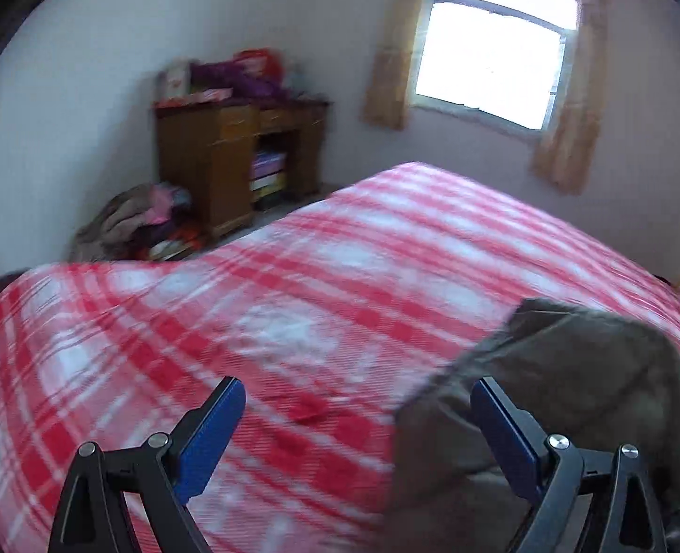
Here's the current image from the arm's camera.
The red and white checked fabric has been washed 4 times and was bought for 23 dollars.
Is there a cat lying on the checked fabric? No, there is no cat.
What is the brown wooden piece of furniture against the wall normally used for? It is a desk, normally used for working or writing at and for storing things.
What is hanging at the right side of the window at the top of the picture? It is a tan curtain.
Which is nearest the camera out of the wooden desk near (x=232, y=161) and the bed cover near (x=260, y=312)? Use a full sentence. Between the wooden desk near (x=232, y=161) and the bed cover near (x=260, y=312), the one more in the foreground is the bed cover.
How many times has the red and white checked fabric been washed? 4 times
